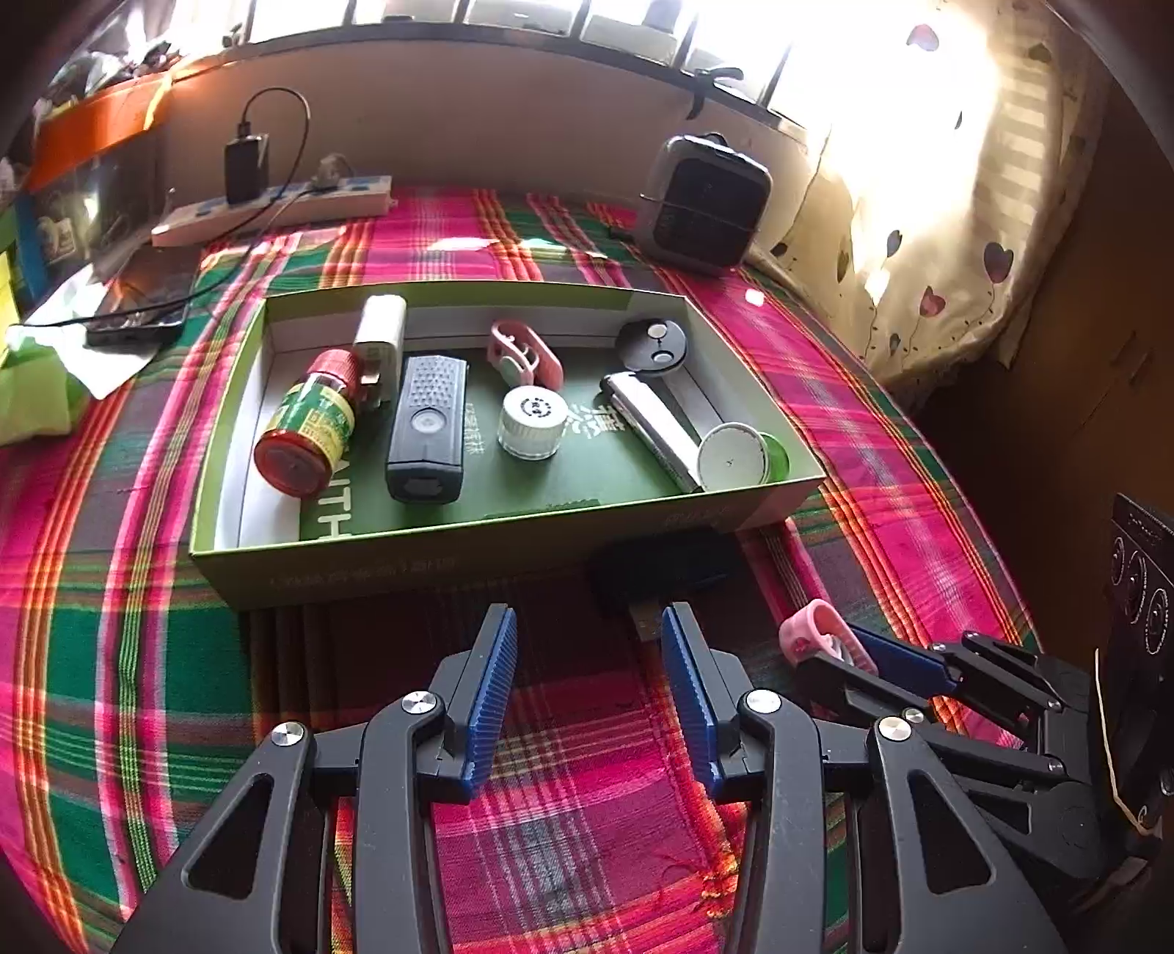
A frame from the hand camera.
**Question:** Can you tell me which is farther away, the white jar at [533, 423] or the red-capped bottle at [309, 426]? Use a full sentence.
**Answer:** Between the white jar at [533, 423] and the red-capped bottle at [309, 426], the one lying at greater depth is the white jar.

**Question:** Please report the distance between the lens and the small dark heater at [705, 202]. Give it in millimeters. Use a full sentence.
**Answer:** Measured from the camera, the small dark heater at [705, 202] is 341 millimeters away.

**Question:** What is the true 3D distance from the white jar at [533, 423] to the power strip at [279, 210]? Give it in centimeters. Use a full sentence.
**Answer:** The direct distance between the white jar at [533, 423] and the power strip at [279, 210] works out to 36.2 centimeters.

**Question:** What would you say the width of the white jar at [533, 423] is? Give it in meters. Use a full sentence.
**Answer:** The white jar at [533, 423] measures 0.027 meters across.

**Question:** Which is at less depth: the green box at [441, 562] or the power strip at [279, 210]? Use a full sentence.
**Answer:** Checking the green box at [441, 562] against the power strip at [279, 210], the one with less depth is the green box.

